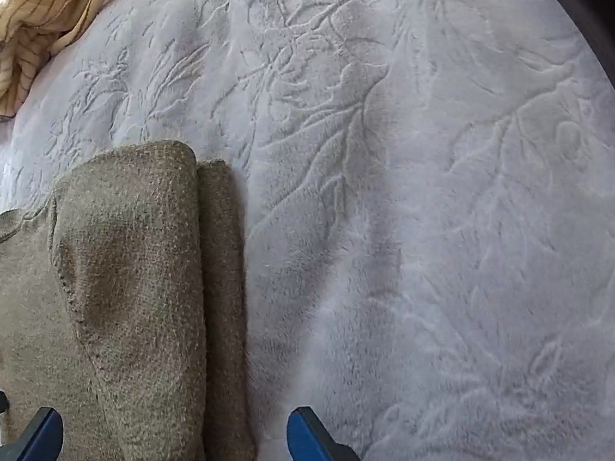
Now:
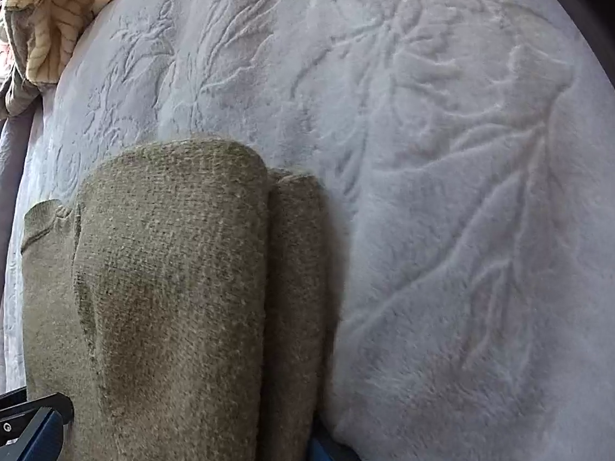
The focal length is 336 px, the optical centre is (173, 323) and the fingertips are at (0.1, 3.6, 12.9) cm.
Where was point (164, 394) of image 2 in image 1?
[135, 302]
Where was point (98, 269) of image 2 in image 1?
[82, 227]
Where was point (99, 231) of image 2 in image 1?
[80, 205]
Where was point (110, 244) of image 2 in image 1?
[91, 210]
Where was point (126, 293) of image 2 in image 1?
[105, 236]
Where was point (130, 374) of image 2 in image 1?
[106, 298]
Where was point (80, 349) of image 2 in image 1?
[54, 309]
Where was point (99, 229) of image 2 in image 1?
[79, 205]
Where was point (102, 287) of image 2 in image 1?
[86, 237]
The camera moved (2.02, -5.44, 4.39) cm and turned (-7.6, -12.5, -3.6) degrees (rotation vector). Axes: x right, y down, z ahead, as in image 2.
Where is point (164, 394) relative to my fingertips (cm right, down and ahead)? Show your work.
Same point in image 1: (135, 302)
Lens distortion: small
With the camera's turn undone = (135, 302) rotated by (7.6, 12.5, 3.6) degrees = (211, 256)
Disparity in y = 256 - 394 = -138 px
Pixels from centre = 256 - 323 = -67 px
Depth = (focal length · move down - pixels from centre · move ahead) / disparity = (336 · (-5.44) - (-67) · 4.39) / (-138) = (-1827.84 - (-294.13)) / (-138) = -1533.71 / (-138) = 11.1 cm
Right of the camera = (x - centre x) · depth / focal length = (164 - 173) · 11.1 / 336 = -0.3 cm
Down from the camera = (y - centre y) · depth / focal length = (394 - 323) · 11.1 / 336 = 2.3 cm
From the fingertips = (right, down, depth) - fingertips = (-0.3, 2.3, 11.1) - (0.1, 3.6, 12.9) = (-0.4, -1.3, -1.8) cm
Between the fingers? maybe
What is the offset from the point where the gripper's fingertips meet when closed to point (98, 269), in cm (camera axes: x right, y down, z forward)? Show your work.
Same point in image 1: (82, 227)
Lens distortion: small
With the camera's turn undone = (82, 227) rotated by (7.6, 12.5, 3.6) degrees = (163, 177)
Disparity in y = 177 - 269 = -92 px
Pixels from centre = 177 - 323 = -146 px
Depth = (focal length · move down - pixels from centre · move ahead) / disparity = (336 · (-5.44) - (-146) · 4.39) / (-92) = (-1827.84 - (-640.94)) / (-92) = -1186.9 / (-92) = 12.9 cm
Right of the camera = (x - centre x) · depth / focal length = (98 - 173) · 12.9 / 336 = -2.9 cm
Down from the camera = (y - centre y) · depth / focal length = (269 - 323) · 12.9 / 336 = -2.1 cm
From the fingertips = (right, down, depth) - fingertips = (-2.9, -2.1, 12.9) - (0.1, 3.6, 12.9) = (-3.0, -5.7, 0.0) cm
Between the fingers? no
